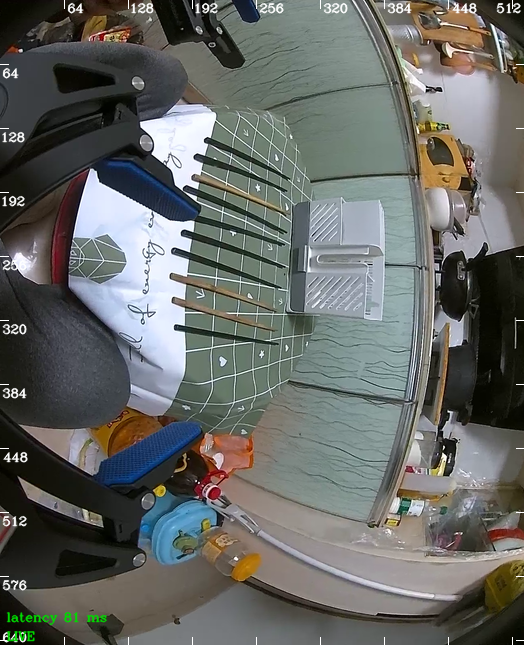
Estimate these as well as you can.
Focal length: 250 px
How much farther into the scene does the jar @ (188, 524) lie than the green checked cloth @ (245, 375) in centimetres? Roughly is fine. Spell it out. thirteen centimetres
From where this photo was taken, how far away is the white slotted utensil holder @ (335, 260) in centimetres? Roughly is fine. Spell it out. forty-five centimetres
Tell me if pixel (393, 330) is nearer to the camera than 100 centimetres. yep
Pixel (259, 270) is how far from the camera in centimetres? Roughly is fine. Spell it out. forty-one centimetres
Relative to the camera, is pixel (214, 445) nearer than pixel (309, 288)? nope
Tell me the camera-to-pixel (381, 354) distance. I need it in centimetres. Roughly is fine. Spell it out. seventy-two centimetres
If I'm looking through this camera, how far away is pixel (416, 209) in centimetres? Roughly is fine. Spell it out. seventy-five centimetres
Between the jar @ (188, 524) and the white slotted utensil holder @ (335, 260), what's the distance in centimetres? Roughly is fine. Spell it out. eighty-three centimetres
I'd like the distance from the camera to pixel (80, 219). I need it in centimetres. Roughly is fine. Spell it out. seventeen centimetres
